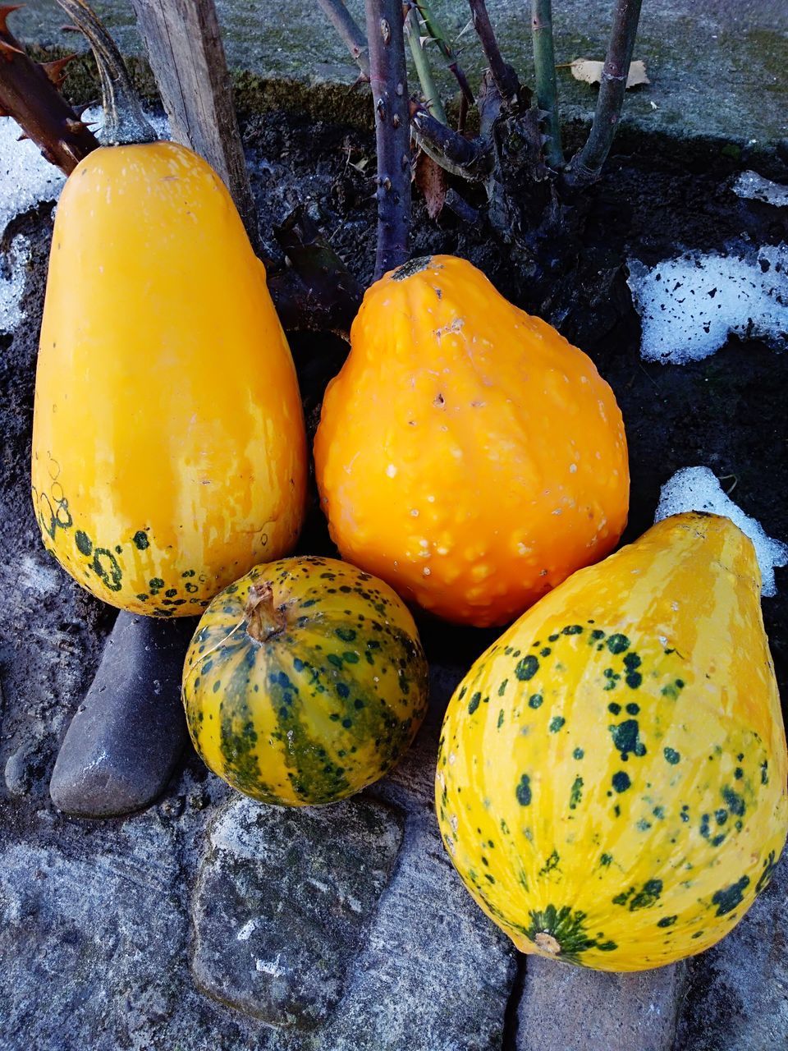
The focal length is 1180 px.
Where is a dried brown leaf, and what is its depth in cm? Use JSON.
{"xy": [597, 67], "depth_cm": 62.2}
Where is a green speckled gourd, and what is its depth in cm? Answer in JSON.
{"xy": [304, 681], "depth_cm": 39.3}
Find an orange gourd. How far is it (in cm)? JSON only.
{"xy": [469, 447], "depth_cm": 42.5}
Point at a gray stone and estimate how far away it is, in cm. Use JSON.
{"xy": [290, 905], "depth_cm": 42.8}
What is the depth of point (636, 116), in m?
0.591
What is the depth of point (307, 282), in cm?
49.5
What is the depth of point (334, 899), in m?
0.429
